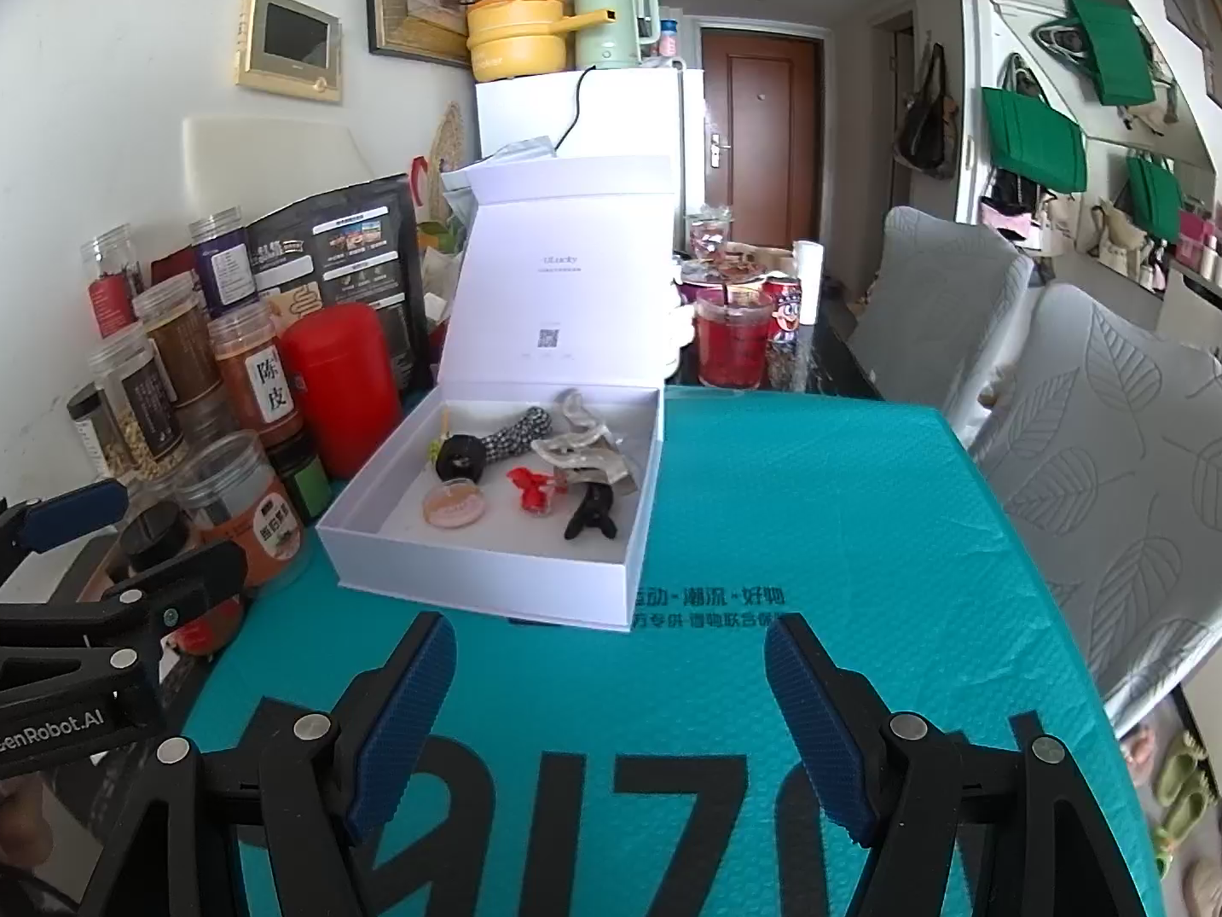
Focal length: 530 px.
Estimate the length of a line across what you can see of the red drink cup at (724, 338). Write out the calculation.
Physical size ≈ 7.9 cm
Opposite edges: (697, 338), (768, 338)
Size in the image = 768 − 697 = 71 px
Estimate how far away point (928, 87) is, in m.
1.467
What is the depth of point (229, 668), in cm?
29.0
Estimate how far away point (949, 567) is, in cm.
33.9
